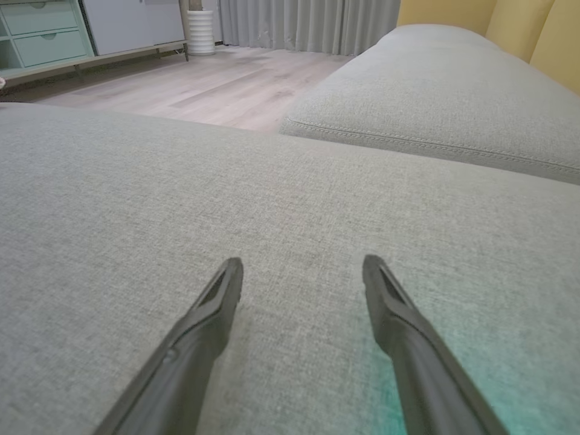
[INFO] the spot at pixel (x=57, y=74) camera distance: 2.1 m
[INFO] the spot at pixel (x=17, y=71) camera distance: 1.6 m
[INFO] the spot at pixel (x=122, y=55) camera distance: 2.4 m
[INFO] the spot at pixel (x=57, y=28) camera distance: 1.7 m
